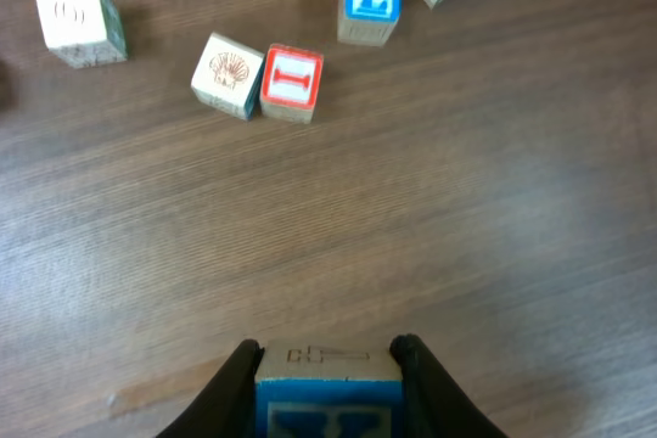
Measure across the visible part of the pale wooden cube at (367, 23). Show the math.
Physical span ≈ 3.3 cm
Endpoints: (338, 23), (397, 23)
Span in pixels = 397 - 338 = 59 px
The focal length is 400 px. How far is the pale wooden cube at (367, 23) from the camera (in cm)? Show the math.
Distance = focal length × physical span / span in pixels = 400 × 3.3 / 59 = 22.4 cm
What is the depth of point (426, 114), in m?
0.255
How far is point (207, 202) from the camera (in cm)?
23.9
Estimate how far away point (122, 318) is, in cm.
23.2
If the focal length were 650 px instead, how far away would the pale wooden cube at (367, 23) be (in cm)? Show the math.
Distance = focal length × physical span / span in pixels = 650 × 3.3 / 59 = 36.4 cm
